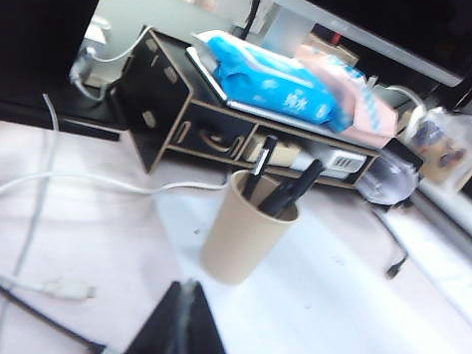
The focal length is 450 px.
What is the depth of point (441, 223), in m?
0.878
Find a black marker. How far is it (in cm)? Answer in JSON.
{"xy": [271, 140], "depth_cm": 45.7}
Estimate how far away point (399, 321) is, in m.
0.532
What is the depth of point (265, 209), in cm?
41.7
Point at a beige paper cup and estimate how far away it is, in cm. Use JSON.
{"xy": [242, 234], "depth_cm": 41.0}
